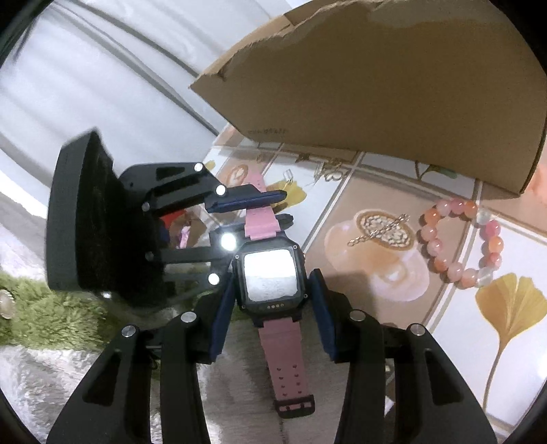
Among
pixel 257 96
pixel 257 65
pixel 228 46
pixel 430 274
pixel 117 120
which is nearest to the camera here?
pixel 430 274

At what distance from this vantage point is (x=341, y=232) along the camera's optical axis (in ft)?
0.448

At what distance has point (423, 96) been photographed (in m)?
0.068

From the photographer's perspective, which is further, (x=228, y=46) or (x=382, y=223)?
(x=228, y=46)

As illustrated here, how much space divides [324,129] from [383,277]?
119mm

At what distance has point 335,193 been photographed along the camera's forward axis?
153 millimetres

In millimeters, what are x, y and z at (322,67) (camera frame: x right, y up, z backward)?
(29, 89, -91)

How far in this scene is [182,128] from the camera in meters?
1.209

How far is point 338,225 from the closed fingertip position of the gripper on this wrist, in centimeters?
5.9

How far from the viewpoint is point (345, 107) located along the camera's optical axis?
0.375 feet

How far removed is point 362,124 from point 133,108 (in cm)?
142.9

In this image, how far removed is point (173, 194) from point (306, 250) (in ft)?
0.356

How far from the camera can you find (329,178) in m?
0.162

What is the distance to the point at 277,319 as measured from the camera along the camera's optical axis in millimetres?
109

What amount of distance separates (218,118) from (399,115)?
1468 mm

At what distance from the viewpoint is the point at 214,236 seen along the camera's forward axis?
14.6 centimetres

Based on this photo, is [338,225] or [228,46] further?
[228,46]

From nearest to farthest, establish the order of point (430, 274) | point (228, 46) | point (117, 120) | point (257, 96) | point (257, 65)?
point (430, 274) < point (257, 65) < point (257, 96) < point (117, 120) < point (228, 46)

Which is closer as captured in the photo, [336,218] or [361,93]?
[361,93]

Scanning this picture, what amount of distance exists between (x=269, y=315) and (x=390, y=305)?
2.69 inches

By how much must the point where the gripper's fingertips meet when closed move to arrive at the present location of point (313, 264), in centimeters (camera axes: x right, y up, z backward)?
(2.8, 1.0, -1.2)

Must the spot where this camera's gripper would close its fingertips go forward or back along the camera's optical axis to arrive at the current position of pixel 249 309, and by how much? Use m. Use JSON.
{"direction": "back", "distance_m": 0.023}

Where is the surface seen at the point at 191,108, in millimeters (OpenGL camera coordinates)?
(-532, 784, -1169)

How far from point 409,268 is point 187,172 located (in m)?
0.170

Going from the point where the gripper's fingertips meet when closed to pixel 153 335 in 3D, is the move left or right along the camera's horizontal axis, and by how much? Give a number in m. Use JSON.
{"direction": "left", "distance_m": 0.049}

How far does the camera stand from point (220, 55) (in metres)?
1.043

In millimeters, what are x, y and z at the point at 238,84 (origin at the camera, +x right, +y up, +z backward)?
(-28, 119, -147)
